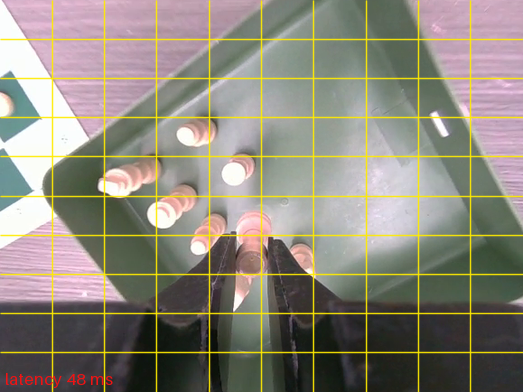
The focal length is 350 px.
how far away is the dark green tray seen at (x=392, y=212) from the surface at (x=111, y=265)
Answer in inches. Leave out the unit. 6.8
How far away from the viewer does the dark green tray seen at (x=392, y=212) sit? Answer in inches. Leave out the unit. 8.9
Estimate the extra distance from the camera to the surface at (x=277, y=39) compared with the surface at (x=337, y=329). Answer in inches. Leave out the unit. 6.8
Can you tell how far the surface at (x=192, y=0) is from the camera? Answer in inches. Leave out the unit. 8.2
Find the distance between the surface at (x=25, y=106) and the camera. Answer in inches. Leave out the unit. 9.1
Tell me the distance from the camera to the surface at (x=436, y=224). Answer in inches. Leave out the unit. 8.9
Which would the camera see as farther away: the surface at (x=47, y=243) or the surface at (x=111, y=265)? surface at (x=47, y=243)
